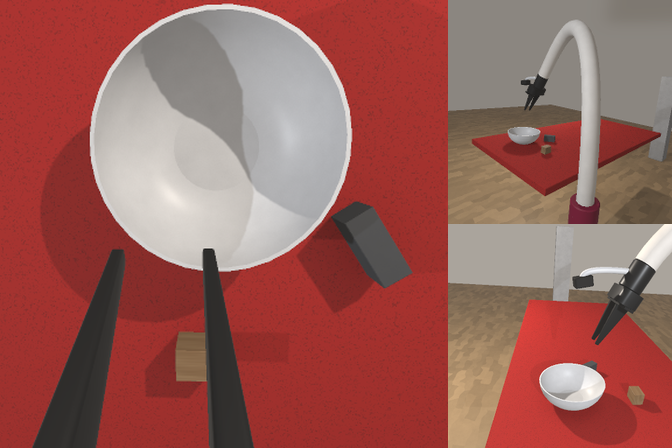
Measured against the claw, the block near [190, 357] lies right.
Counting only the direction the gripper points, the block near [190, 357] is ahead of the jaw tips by 7.7 centimeters.
